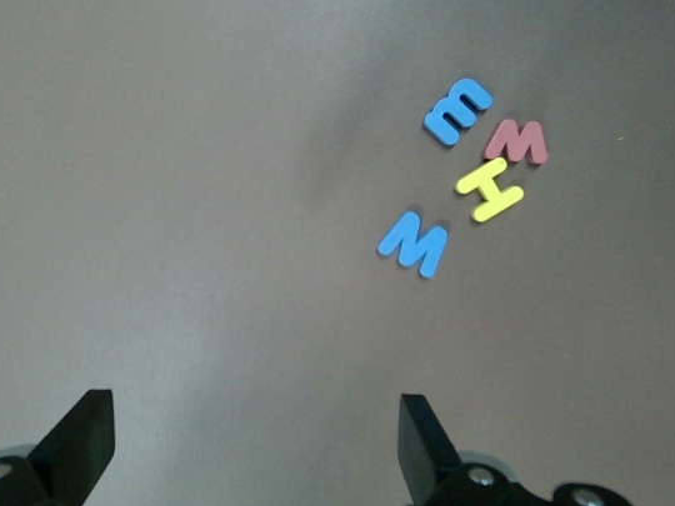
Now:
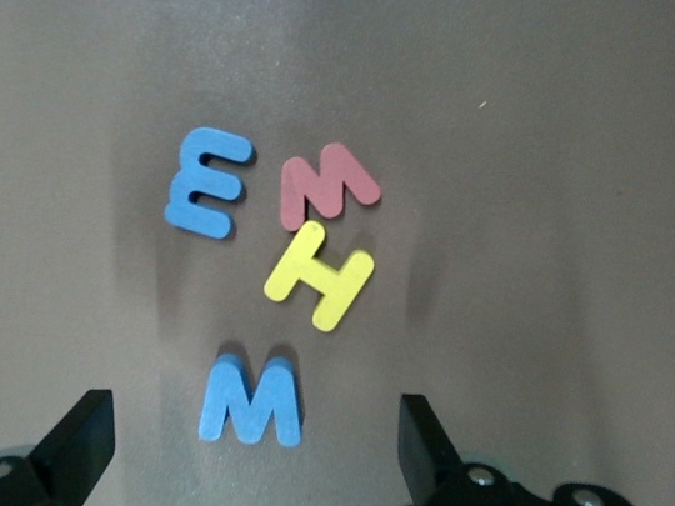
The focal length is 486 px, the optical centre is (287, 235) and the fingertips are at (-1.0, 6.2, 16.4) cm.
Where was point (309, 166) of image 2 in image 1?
[516, 128]
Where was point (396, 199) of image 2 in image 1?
[550, 167]
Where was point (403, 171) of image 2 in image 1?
[563, 154]
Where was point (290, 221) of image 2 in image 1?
[491, 153]
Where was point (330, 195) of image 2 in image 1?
[519, 148]
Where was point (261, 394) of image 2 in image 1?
[426, 240]
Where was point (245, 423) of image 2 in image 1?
[407, 252]
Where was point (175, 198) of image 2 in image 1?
[435, 111]
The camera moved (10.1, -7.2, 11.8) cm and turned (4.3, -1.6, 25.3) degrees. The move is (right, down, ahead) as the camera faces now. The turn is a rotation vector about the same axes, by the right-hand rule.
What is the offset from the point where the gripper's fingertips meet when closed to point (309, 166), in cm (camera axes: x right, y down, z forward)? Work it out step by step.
In image 1: (516, 128)
Lens distortion: small
Corrected for the turn = (516, 128) rotated by (-4.3, 1.6, -25.3) degrees = (468, 74)
Parallax in x = 468 − 309 = 159 px
Pixels from centre = 468 − 287 = 181 px
Depth = (focal length × move right − pixels from centre × move ahead) ÷ parallax = (486 × 10.1 − 181 × 11.8) ÷ 159 = (4908.6 − 2135.8) ÷ 159 = 2772.8 ÷ 159 = 17.4 cm
Right of the camera = (x − centre x) × depth ÷ focal length = (309 − 287) × 17.4 ÷ 486 = 0.8 cm
Down from the camera = (y − centre y) × depth ÷ focal length = (166 − 235) × 17.4 ÷ 486 = -2.5 cm
Offset = (right, down, depth) − fingertips = (0.8, -2.5, 17.4) − (-1.0, 6.2, 16.4) = (1.8, -8.7, 1.0) cm
Would the fingertips close on that exact spot? no
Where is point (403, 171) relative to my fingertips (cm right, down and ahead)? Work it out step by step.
In image 1: (563, 154)
Lens distortion: small
Corrected for the turn = (563, 154) rotated by (-4.3, 1.6, -25.3) degrees = (522, 77)
Parallax in x = 522 − 403 = 119 px
Pixels from centre = 522 − 287 = 235 px
Depth = (focal length × move right − pixels from centre × move ahead) ÷ parallax = (486 × 10.1 − 235 × 11.8) ÷ 119 = (4908.6 − 2773) ÷ 119 = 2135.6 ÷ 119 = 17.9 cm
Right of the camera = (x − centre x) × depth ÷ focal length = (403 − 287) × 17.9 ÷ 486 = 4.3 cm
Down from the camera = (y − centre y) × depth ÷ focal length = (171 − 235) × 17.9 ÷ 486 = -2.4 cm
Offset = (right, down, depth) − fingertips = (4.3, -2.4, 17.9) − (-1.0, 6.2, 16.4) = (5.3, -8.6, 1.5) cm
Would the fingertips close on that exact spot? no
